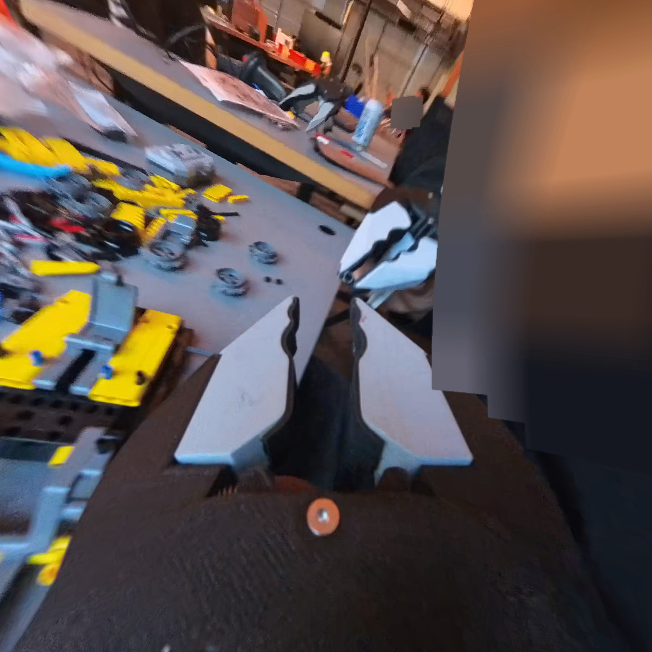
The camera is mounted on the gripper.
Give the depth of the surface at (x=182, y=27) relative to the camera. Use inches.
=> 30.2in
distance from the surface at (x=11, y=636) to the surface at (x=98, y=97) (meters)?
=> 0.646m
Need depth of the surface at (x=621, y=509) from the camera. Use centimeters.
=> 15.1cm
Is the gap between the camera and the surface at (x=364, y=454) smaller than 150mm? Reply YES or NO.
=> YES
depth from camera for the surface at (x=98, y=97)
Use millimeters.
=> 444mm
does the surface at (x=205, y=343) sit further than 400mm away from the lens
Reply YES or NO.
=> NO
